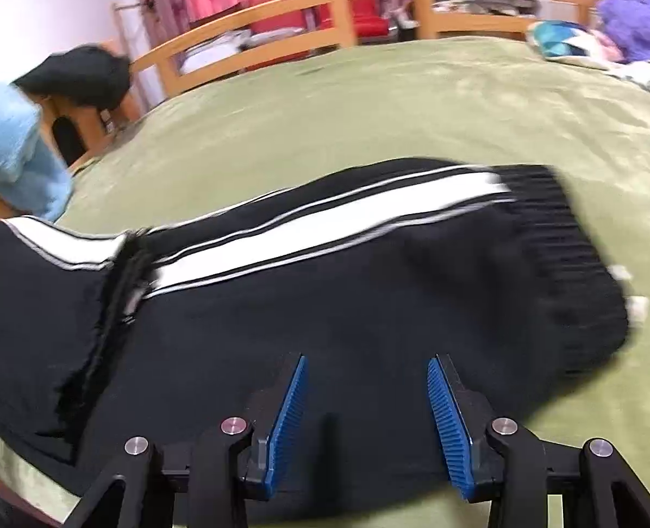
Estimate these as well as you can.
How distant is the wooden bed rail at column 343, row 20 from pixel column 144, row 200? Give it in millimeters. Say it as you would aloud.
eight hundred seventy-one millimetres
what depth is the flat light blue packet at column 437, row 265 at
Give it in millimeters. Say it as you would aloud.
no flat light blue packet in view
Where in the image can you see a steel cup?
not in the image
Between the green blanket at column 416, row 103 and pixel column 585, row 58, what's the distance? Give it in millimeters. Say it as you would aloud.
six hundred seventy-eight millimetres
